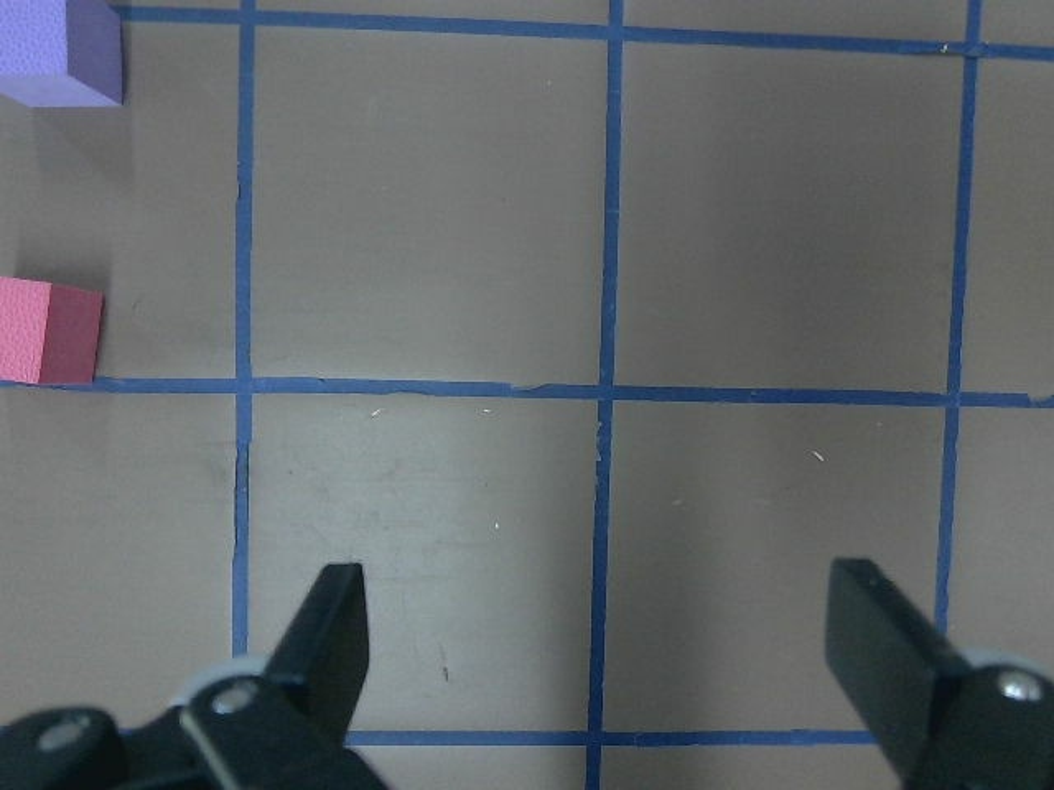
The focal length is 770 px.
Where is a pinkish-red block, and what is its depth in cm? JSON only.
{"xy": [50, 321], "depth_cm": 44.7}
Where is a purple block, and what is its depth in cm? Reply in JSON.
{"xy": [60, 45], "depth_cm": 43.6}
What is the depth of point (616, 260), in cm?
51.4
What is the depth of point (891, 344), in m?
0.53
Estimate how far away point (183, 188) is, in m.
0.50
